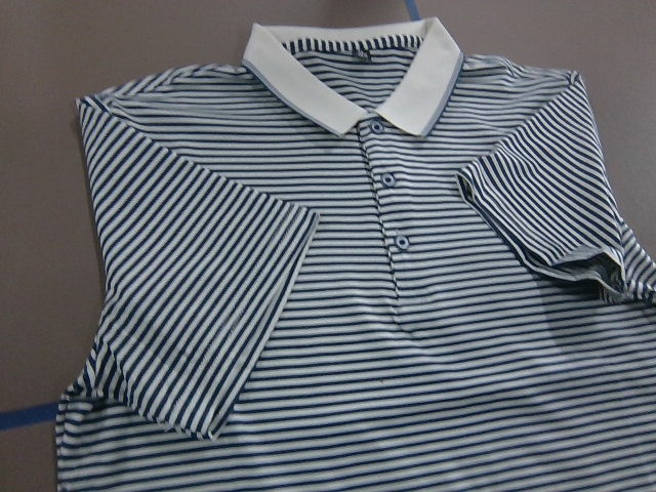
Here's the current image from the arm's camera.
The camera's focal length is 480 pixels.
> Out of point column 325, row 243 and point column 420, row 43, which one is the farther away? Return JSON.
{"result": "point column 420, row 43"}
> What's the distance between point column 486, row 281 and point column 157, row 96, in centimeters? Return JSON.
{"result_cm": 27.5}
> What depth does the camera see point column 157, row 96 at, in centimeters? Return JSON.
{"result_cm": 35.0}
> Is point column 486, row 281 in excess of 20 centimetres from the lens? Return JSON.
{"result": true}
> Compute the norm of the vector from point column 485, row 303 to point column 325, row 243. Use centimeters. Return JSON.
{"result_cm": 12.0}
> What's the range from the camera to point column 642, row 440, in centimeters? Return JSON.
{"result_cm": 31.9}
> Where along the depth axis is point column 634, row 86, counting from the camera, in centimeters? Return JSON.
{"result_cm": 46.0}
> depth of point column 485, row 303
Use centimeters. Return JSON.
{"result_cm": 33.5}
